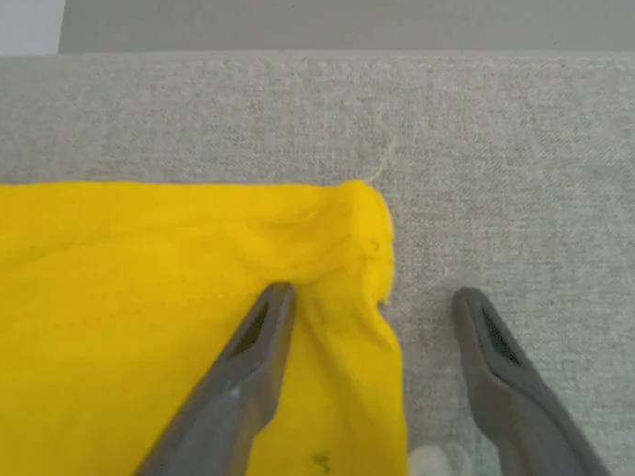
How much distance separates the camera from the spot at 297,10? Approximately 56.3 cm.
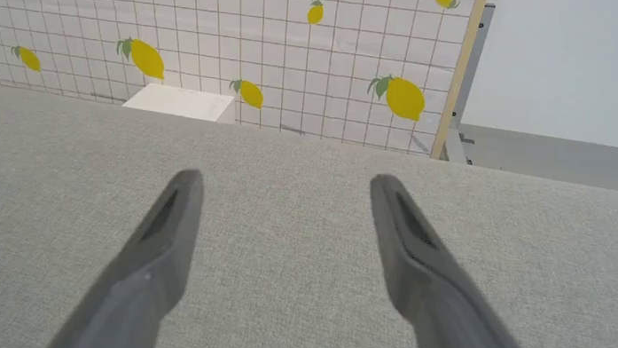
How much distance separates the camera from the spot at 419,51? Approximately 87.0 cm.
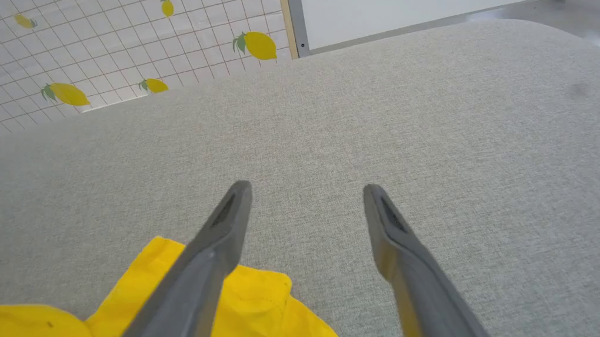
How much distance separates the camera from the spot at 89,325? Approximately 15.0 cm.
